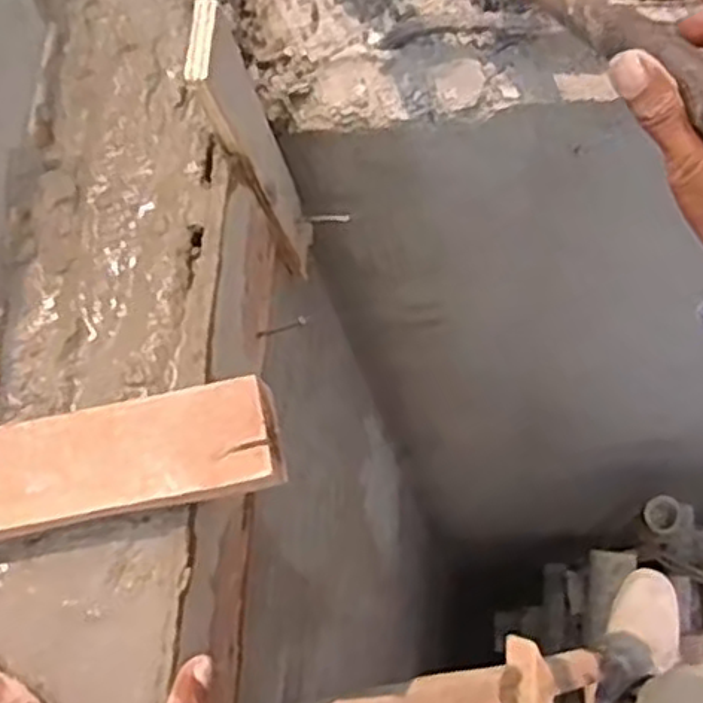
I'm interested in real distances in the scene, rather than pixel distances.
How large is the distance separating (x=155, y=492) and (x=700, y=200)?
1.026 feet

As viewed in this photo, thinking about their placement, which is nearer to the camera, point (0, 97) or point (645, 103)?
point (645, 103)

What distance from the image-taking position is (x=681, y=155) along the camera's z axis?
384mm

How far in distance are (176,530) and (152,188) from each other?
219 millimetres

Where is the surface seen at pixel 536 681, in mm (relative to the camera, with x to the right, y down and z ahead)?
(208, 369, 980)

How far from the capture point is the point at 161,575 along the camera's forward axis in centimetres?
50.7

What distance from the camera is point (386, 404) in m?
1.46

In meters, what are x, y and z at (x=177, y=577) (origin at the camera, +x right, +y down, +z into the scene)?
(-0.095, 0.125, 0.507)

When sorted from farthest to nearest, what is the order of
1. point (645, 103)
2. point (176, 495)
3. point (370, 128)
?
point (370, 128) > point (176, 495) > point (645, 103)

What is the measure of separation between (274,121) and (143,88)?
0.318 feet

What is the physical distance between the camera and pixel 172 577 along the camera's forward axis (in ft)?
1.67

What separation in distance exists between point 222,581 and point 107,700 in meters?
0.10

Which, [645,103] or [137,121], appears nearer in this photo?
[645,103]

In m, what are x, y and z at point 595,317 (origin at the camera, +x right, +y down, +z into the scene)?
(0.415, -0.058, 1.467)

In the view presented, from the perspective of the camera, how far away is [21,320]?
0.56m

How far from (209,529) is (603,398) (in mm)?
1185

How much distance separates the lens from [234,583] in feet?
1.94

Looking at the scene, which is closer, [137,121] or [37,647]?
[37,647]

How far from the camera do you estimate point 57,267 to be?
57.5 cm

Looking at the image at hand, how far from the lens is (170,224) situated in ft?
1.89

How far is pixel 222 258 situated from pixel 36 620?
0.23 meters

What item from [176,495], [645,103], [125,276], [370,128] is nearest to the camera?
[645,103]

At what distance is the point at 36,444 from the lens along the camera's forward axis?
0.50 meters
